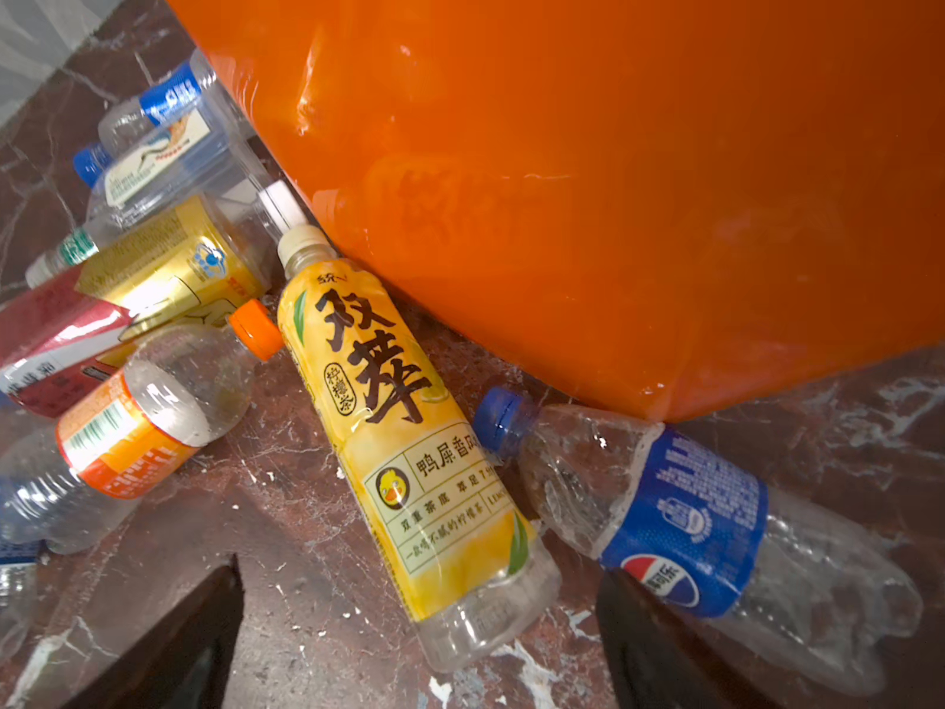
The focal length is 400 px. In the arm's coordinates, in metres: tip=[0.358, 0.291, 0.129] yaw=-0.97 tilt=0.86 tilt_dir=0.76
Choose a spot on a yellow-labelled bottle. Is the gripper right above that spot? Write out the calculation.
Yellow-labelled bottle: at (473, 572)
Going straight down, the gripper lands at: (438, 564)
Gap right in the image ~ 0.013 m
Gap up in the image ~ -0.003 m
Image right, in the arm's axes = (cos(yaw), sin(yaw)) = (cos(-0.97), sin(-0.97)) = (0.565, -0.825)
Image up, in the arm's axes = (-sin(yaw), cos(yaw)) = (0.825, 0.565)
Move = gap right * image right + gap up * image up = 0.013 * (0.565, -0.825) + (-0.003) * (0.825, 0.565) = (0.005, -0.012) m
New position = tip + move = (0.358, 0.291) + (0.005, -0.012) = (0.363, 0.279) m
Length of the move = sqrt(0.005**2 + (-0.012)**2) = 0.013 m
Lined up (within 0.02 m)? 0.013 < 0.02, so yes
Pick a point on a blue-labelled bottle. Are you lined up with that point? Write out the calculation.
Blue-labelled bottle: at (733, 550)
Going straight down, the gripper lands at: (438, 564)
Gap right in the image ~ 0.105 m
Gap up in the image ~ 0.003 m
Image right, in the arm's axes = (cos(yaw), sin(yaw)) = (cos(-0.97), sin(-0.97)) = (0.565, -0.825)
Image up, in the arm's axes = (-sin(yaw), cos(yaw)) = (0.825, 0.565)
Move = gap right * image right + gap up * image up = 0.105 * (0.565, -0.825) + 0.003 * (0.825, 0.565) = (0.062, -0.085) m
New position = tip + move = (0.358, 0.291) + (0.062, -0.085) = (0.420, 0.206) m
Length of the move = sqrt(0.062**2 + (-0.085)**2) = 0.105 m
Lined up (within 0.02 m)? 0.105 >= 0.02, so no
